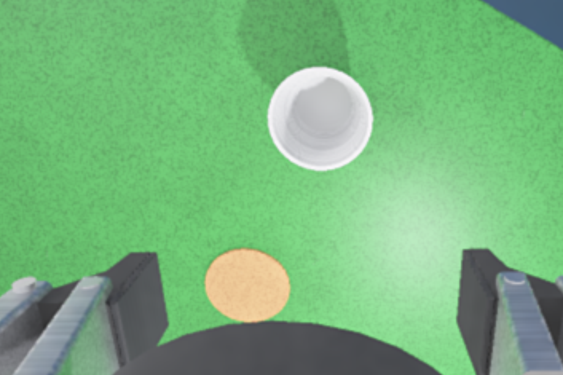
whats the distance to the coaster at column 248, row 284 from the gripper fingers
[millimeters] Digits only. 431
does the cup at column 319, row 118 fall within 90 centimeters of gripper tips Yes
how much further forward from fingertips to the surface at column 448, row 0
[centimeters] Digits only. 35.2
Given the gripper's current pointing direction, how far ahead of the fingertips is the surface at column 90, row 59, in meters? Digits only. 0.354
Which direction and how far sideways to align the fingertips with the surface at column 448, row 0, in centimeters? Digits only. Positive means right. 10.8
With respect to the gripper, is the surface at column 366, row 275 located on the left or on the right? right
